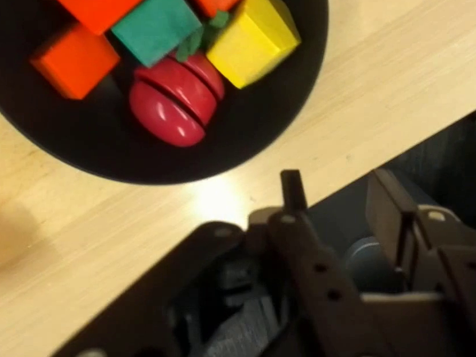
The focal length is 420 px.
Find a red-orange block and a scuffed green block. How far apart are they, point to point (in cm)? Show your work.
Red-orange block: at (77, 60), depth ≈ 22.3 cm
Scuffed green block: at (155, 27), depth ≈ 22.0 cm
Offset across the image ≈ 4.5 cm
Depth offset = 22.3 - 22.0 = 0.3 cm
Distance = sqrt(offset across the image^2 + depth offset^2) = sqrt(4.5^2 + 0.3^2) = 4.5 cm
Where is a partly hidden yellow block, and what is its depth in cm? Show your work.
Pixel: (258, 39)
Edges: (222, 74), (285, 5)
Size in pixels = sqrt((285 - 222)^2 + (74 - 5)^2) = 93 px
True size ≈ 5.1 cm
Depth = focal length * true size / size in pixels = 420 * 5.1 / 93 = 23.0 cm
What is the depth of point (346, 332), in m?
0.07
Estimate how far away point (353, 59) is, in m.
0.31
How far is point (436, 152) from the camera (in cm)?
155.0
